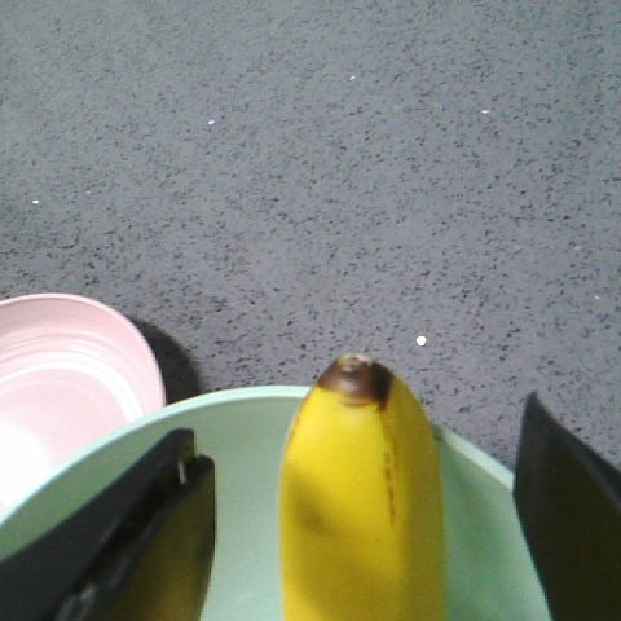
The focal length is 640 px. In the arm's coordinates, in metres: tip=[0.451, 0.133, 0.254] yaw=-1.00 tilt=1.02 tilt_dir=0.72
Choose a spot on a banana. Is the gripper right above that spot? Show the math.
Banana: at (361, 507)
Where the gripper would land: (404, 531)
Gap right in the image ~ -0.007 m
Gap up in the image ~ 0.003 m
Image right, in the arm's axes = (cos(yaw), sin(yaw)) = (cos(-1.00), sin(-1.00)) = (0.540, -0.841)
Image up, in the arm's axes = (-sin(yaw), cos(yaw)) = (0.841, 0.540)
Move = gap right * image right + gap up * image up = -0.007 * (0.540, -0.841) + 0.003 * (0.841, 0.540) = (-0.001, 0.008) m
Target = tip + move = (0.451, 0.133) + (-0.001, 0.008) = (0.450, 0.141) m
Distance to move = sqrt((-0.001)**2 + 0.008**2) = 0.008 m
Lined up (within 0.02 m)? 0.008 < 0.02, so yes
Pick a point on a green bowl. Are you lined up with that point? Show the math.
Green bowl: at (241, 426)
Where the gripper would land: (404, 531)
Gap right in the image ~ -0.050 m
Gap up in the image ~ 0.040 m
Image right, in the arm's axes = (cos(yaw), sin(yaw)) = (cos(-1.00), sin(-1.00)) = (0.540, -0.841)
Image up, in the arm's axes = (-sin(yaw), cos(yaw)) = (0.841, 0.540)
Move = gap right * image right + gap up * image up = -0.050 * (0.540, -0.841) + 0.040 * (0.841, 0.540) = (0.007, 0.064) m
Target = tip + move = (0.451, 0.133) + (0.007, 0.064) = (0.458, 0.197) m
Distance to move = sqrt(0.007**2 + 0.064**2) = 0.064 m
Lined up (within 0.02 m)? 0.064 >= 0.02, so no
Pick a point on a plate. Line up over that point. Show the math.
Plate: at (43, 371)
Where the gripper would land: (404, 531)
Gap right in the image ~ -0.201 m
Gap up in the image ~ 0.126 m
Image right, in the arm's axes = (cos(yaw), sin(yaw)) = (cos(-1.00), sin(-1.00)) = (0.540, -0.841)
Image up, in the arm's axes = (-sin(yaw), cos(yaw)) = (0.841, 0.540)
Move = gap right * image right + gap up * image up = -0.201 * (0.540, -0.841) + 0.126 * (0.841, 0.540) = (-0.003, 0.237) m
Target = tip + move = (0.451, 0.133) + (-0.003, 0.237) = (0.448, 0.370) m
Distance to move = sqrt((-0.003)**2 + 0.237**2) = 0.237 m
Lined up before moving (within 0.02 m)? 0.237 >= 0.02, so no
